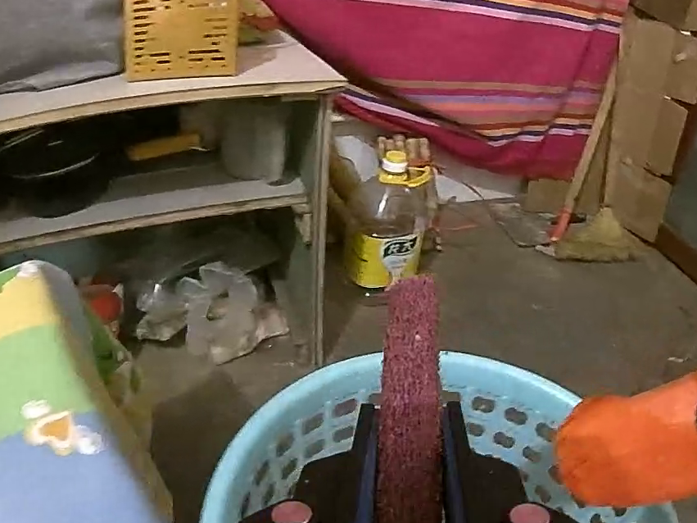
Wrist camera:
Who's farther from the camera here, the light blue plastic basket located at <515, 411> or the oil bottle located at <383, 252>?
The oil bottle is more distant.

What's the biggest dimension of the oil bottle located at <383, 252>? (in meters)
It's 0.30 m long.

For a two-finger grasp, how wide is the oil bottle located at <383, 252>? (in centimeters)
Roughly 16 cm.

